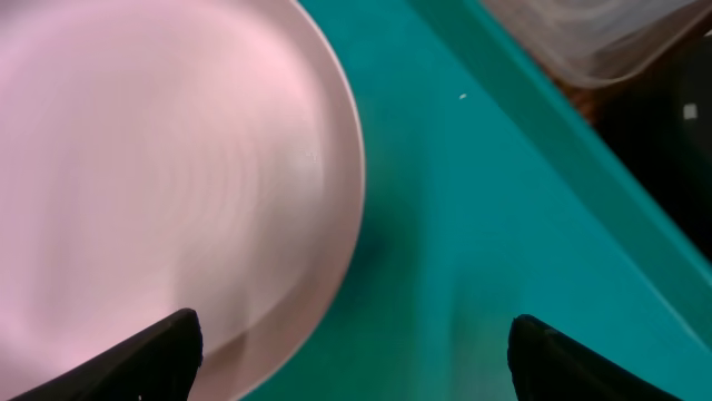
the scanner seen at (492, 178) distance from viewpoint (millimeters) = Can't see any scanner
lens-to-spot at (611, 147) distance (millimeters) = 148
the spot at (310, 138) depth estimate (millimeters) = 146
